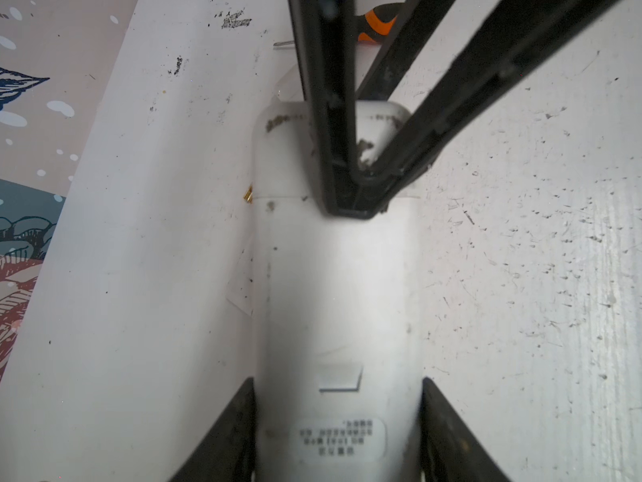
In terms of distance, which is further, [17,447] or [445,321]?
[17,447]

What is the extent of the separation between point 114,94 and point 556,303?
0.553m

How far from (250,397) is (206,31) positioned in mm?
415

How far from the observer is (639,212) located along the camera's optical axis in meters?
0.150

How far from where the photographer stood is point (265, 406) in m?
0.084

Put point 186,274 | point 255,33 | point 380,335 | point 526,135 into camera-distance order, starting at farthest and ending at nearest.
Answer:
point 255,33, point 186,274, point 526,135, point 380,335

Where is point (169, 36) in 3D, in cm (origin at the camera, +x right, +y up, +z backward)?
(-20.7, 26.4, -38.0)

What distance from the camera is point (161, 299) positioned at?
28.1cm

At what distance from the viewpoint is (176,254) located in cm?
28.7

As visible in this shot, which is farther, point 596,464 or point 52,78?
point 52,78

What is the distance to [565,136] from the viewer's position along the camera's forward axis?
17.2cm

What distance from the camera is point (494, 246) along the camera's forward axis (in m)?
0.176

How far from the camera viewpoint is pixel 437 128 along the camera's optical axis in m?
0.060

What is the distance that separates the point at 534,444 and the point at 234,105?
0.362 meters

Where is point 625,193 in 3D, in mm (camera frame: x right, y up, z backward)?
(187, 27, -154)

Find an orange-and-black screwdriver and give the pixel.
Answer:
(374,25)

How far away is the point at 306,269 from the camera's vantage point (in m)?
0.082

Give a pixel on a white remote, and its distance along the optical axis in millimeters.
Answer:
[337, 292], 81 millimeters
